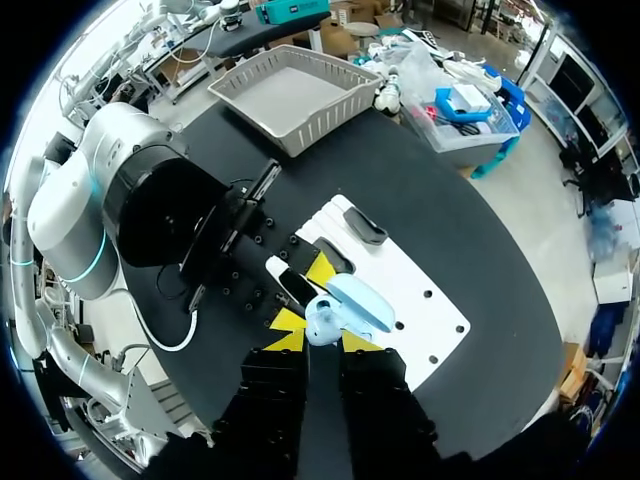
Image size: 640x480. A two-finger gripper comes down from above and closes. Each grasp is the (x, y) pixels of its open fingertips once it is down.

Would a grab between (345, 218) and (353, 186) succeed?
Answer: No

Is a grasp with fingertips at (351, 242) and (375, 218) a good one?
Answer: Yes

